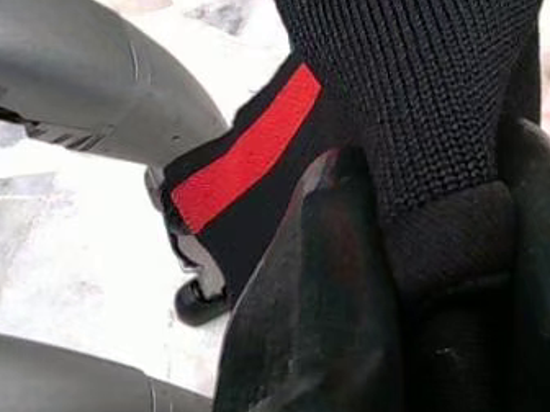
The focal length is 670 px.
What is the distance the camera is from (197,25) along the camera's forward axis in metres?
1.193

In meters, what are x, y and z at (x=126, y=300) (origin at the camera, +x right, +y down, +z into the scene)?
(-0.209, 0.135, 0.987)

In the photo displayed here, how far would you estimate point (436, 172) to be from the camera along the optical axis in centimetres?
6.6

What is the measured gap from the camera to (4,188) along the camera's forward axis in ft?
3.659

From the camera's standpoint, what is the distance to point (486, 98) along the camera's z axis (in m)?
0.069

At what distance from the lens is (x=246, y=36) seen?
116.0cm

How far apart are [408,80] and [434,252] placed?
20 millimetres

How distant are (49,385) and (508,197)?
319 millimetres

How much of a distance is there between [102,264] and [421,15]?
39.08 inches

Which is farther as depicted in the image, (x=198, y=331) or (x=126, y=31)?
(x=198, y=331)

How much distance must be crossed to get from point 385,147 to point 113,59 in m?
0.364

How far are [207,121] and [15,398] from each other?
0.229m

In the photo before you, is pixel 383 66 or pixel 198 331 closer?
pixel 383 66

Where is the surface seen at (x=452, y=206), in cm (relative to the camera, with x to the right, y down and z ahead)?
(1.8, 0.0, 6.4)

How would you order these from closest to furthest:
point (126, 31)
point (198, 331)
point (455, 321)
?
point (455, 321), point (126, 31), point (198, 331)

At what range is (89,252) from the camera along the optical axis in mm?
1034

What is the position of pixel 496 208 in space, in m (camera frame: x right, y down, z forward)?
(0.022, 0.000, 0.062)

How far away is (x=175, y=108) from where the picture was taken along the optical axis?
453 millimetres

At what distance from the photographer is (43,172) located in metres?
1.113

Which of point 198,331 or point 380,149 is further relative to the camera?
point 198,331

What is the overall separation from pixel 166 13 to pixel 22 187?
1.284 ft

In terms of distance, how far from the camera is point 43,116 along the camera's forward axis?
405 mm

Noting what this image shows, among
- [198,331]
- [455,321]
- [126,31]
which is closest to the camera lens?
[455,321]
